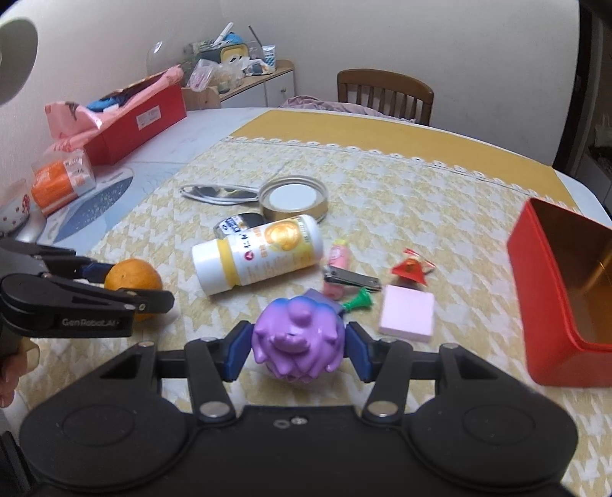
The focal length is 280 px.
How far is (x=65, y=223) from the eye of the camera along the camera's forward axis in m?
0.38

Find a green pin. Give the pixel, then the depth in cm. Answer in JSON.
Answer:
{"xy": [357, 300], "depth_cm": 22.3}

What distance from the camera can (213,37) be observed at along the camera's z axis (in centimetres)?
93.9

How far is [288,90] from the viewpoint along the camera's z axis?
1097 mm

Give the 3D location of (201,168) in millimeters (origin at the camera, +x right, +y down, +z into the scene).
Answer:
(-160, -152, 429)

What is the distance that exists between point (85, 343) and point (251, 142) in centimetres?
41.8

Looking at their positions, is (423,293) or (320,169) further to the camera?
(320,169)

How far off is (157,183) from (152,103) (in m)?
0.32

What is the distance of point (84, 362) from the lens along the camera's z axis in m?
0.20

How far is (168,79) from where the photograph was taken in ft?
1.76

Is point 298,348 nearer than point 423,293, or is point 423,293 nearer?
point 298,348

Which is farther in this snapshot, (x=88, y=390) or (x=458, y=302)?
(x=458, y=302)

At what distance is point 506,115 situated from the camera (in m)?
0.87

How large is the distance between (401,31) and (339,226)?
110.0 cm

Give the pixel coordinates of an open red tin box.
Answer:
(565, 294)

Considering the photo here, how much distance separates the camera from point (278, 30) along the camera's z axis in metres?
0.97

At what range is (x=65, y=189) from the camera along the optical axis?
0.40 meters

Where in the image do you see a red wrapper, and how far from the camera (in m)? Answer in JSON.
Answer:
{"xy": [411, 269], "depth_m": 0.227}

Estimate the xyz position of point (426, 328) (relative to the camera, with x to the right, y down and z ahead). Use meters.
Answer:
(0.097, 0.051, 0.199)

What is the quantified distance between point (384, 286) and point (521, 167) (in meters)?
0.44
